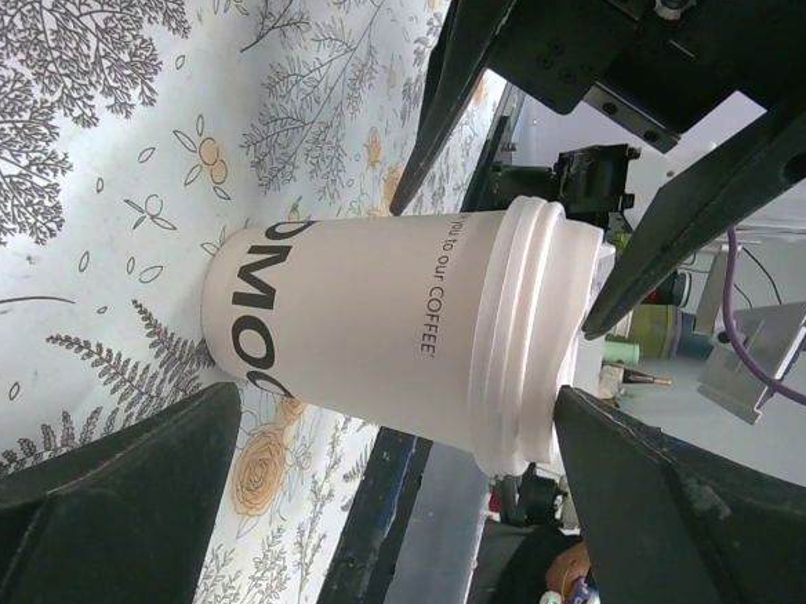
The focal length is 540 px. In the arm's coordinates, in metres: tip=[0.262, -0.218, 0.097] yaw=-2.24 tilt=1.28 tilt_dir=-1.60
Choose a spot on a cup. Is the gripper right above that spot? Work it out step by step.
Cup: pixel (395, 323)
Going straight down, the gripper lands at: (396, 397)
Error right in the picture ≈ 0.010 m
Error up in the picture ≈ 0.018 m
Picture right, in the arm's axes = (cos(yaw), sin(yaw)) = (cos(-2.24), sin(-2.24)) = (-0.620, -0.784)
Picture up, in the arm's axes = (-sin(yaw), cos(yaw)) = (0.784, -0.620)
Move = error right × picture right + error up × picture up = 0.010 × (-0.620, -0.784) + 0.018 × (0.784, -0.620) = (0.008, -0.019) m
Target = tip + move = (0.262, -0.218) + (0.008, -0.019) = (0.270, -0.237) m
Distance to move = √(0.008² + (-0.019)²) = 0.021 m
Lined up (within 0.02 m)? 0.021 ≥ 0.02, so no
